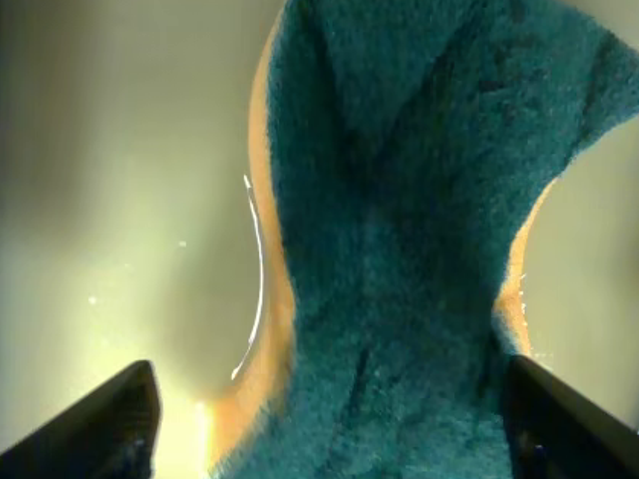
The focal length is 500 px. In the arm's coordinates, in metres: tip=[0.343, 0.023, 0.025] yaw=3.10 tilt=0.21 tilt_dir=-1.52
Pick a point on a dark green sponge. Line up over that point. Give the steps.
Dark green sponge: pixel (449, 81)
Going straight down, the gripper lands at: (328, 385)
Error right in the picture ≈ 0.019 m
Error up in the picture ≈ 0.057 m
Picture right, in the arm's axes = (cos(yaw), sin(yaw)) = (cos(3.10), sin(3.10)) = (-0.999, 0.042)
Picture up, in the arm's axes = (-sin(yaw), cos(yaw)) = (-0.042, -0.999)
Move = error right × picture right + error up × picture up = 0.019 × (-0.999, 0.042) + 0.057 × (-0.042, -0.999) = (-0.021, -0.056) m
New position = tip + move = (0.343, 0.023) + (-0.021, -0.056) = (0.322, -0.033) m
Distance to move = √((-0.021)² + (-0.056)²) = 0.060 m
Already lined up (within 0.02 m)? 0.060 ≥ 0.02, so no
